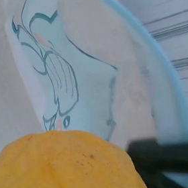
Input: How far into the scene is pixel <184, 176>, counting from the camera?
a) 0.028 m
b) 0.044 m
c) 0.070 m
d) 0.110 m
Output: d)
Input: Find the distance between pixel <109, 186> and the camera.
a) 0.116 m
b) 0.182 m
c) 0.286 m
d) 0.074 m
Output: d)
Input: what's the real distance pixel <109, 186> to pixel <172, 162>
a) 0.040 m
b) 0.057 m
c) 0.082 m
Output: a)
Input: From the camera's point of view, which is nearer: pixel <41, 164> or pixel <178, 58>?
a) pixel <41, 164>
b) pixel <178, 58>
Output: a)
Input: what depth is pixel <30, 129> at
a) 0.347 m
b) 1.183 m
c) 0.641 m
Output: a)
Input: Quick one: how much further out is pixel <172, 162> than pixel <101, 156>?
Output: 0.021 m
